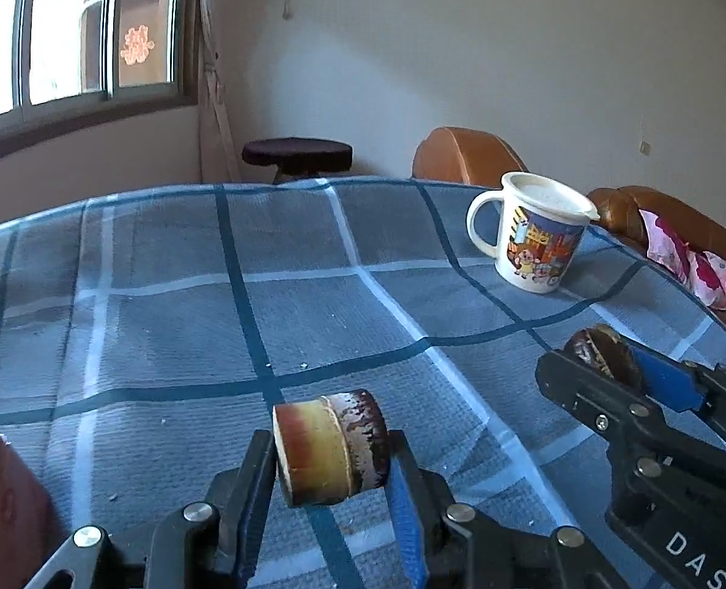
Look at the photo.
pixel <481, 234> compared to pixel <222, 423>, nearer - Pixel <222, 423>
pixel <135, 470> depth (from camera) - 134 mm
camera depth of pixel <486, 306> - 309 mm
est. distance pixel <481, 234> to pixel <624, 248> - 182 mm
lens-to-pixel <486, 204> distance - 371 mm
